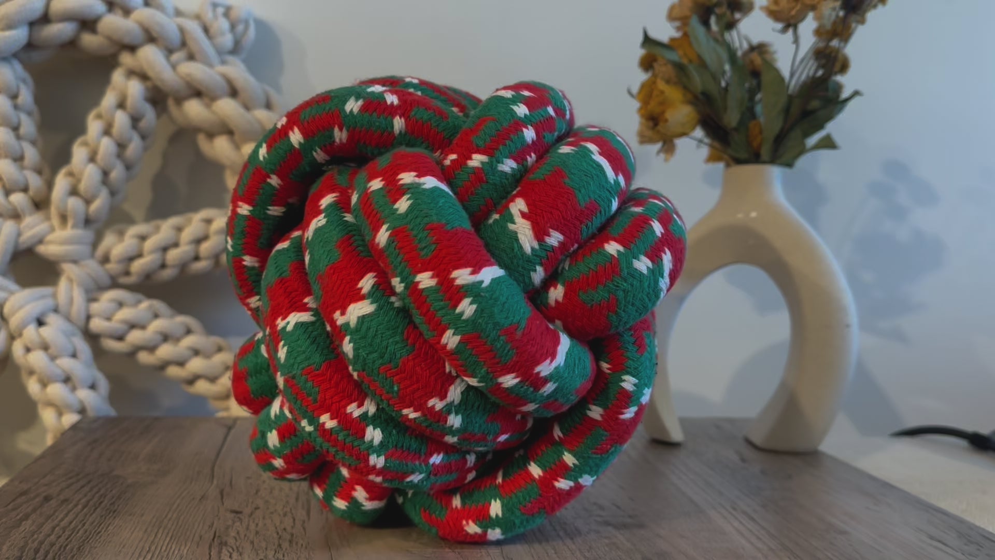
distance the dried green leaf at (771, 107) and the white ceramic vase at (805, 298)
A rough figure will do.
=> About 5 inches
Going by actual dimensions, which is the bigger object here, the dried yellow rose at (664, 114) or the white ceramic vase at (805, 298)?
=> The white ceramic vase
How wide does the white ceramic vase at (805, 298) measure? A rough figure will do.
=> About 5 inches
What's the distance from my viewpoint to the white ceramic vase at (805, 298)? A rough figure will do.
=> About 22 inches
